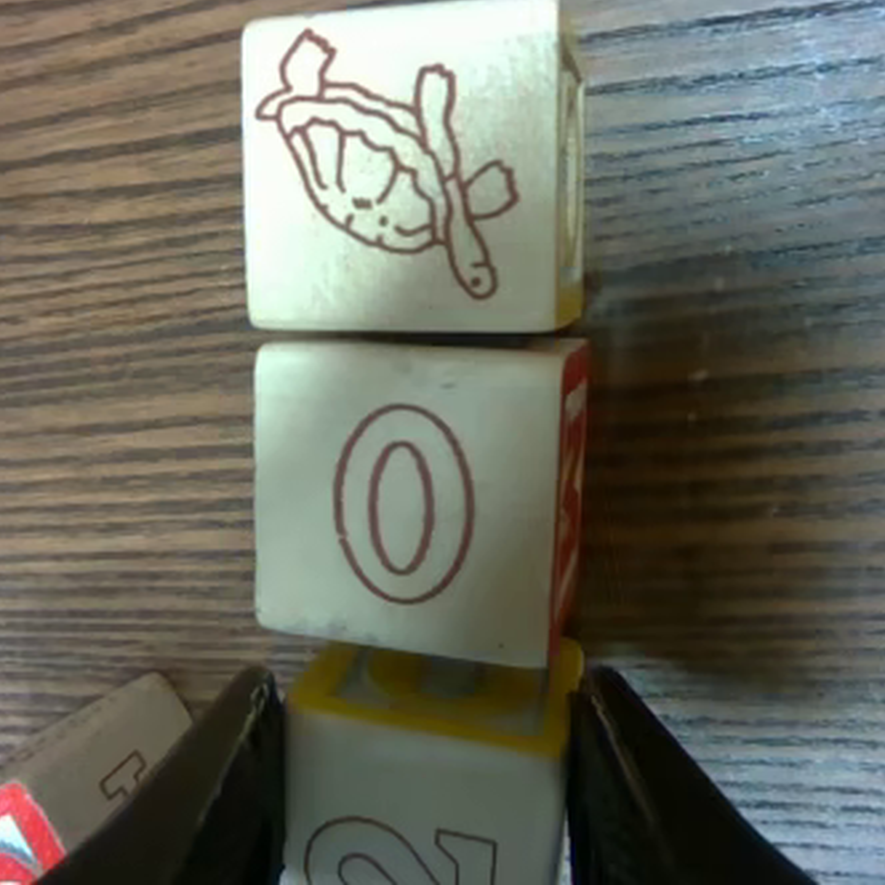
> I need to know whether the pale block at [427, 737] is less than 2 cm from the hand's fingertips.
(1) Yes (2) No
(1)
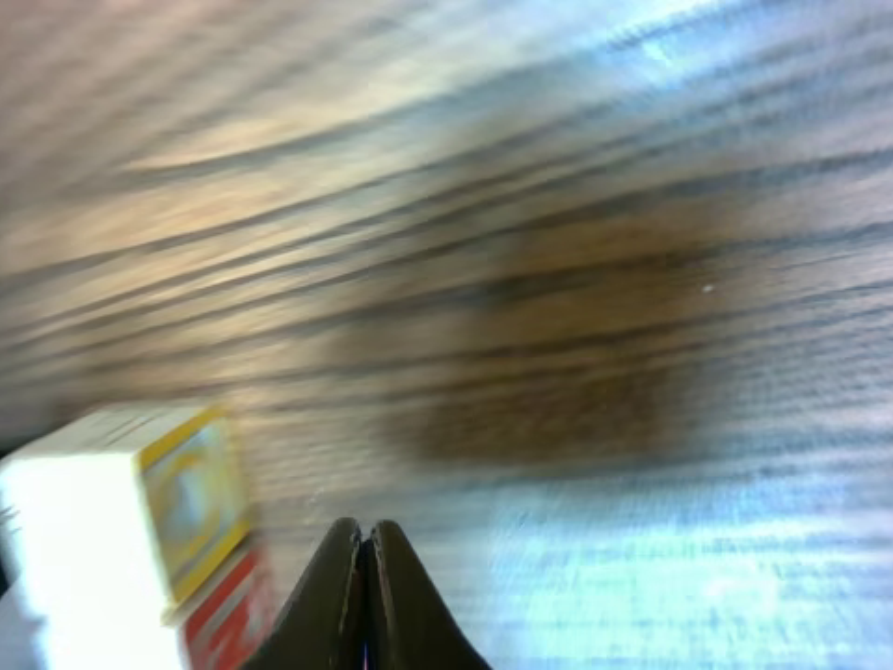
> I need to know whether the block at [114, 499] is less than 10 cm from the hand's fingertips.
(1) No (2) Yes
(2)
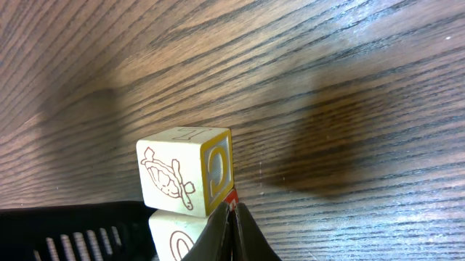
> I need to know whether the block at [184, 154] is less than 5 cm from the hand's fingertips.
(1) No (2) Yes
(2)
